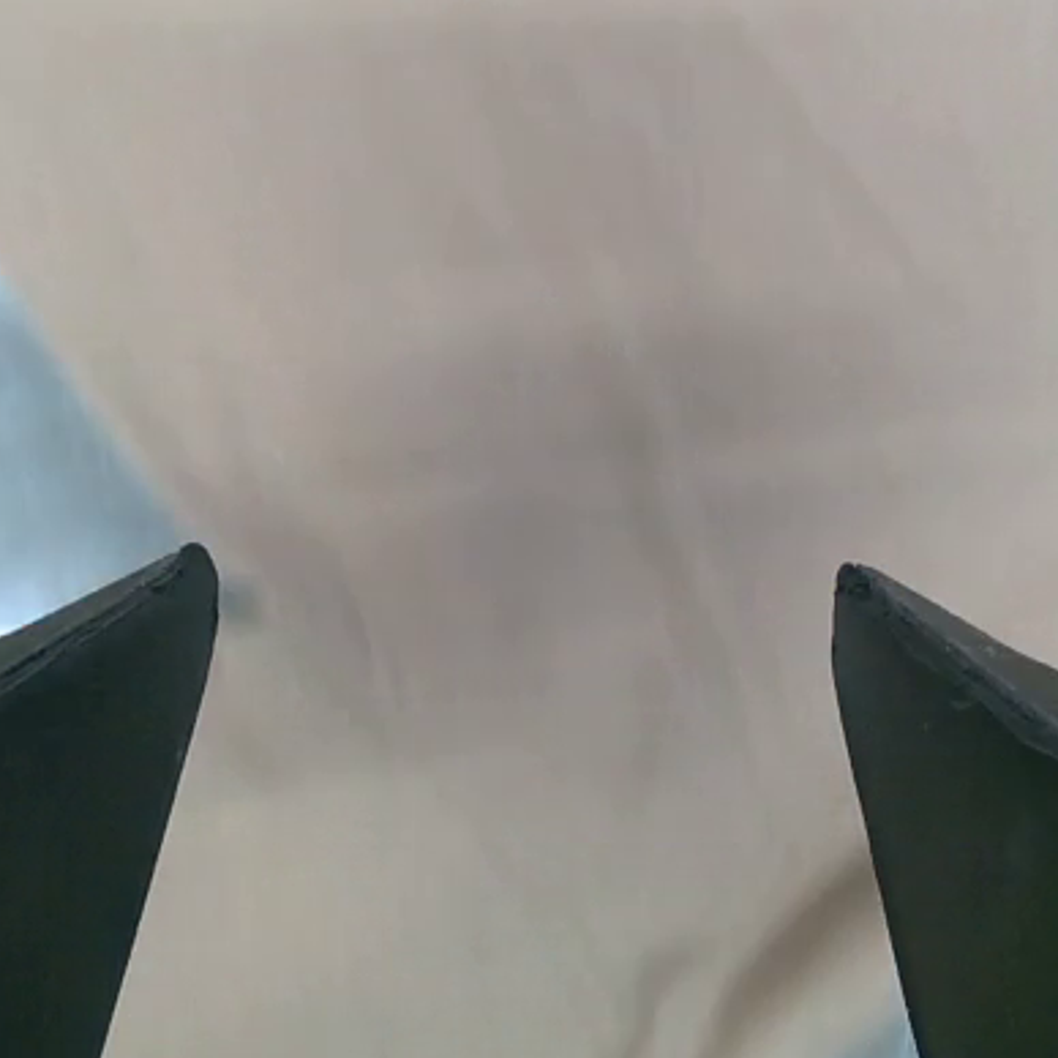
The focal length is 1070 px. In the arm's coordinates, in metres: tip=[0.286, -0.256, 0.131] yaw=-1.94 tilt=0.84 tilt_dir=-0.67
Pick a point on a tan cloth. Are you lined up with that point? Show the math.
Tan cloth: pixel (582, 219)
Going straight down, the gripper lands at: (390, 485)
Gap right in the image: about 0.047 m
Gap up in the image: about 0.067 m
Image right, in the arm's axes = (cos(yaw), sin(yaw)) = (cos(-1.94), sin(-1.94)) = (-0.361, -0.933)
Image up, in the arm's axes = (-sin(yaw), cos(yaw)) = (0.933, -0.361)
Move = gap right * image right + gap up * image up = 0.047 * (-0.361, -0.933) + 0.067 * (0.933, -0.361) = (0.046, -0.068) m
Target = tip + move = (0.286, -0.256) + (0.046, -0.068) = (0.332, -0.324) m
Length of the move = sqrt(0.046^2 + (-0.068)^2) = 0.082 m
Lined up (within 0.02 m)? 0.082 >= 0.02, so no
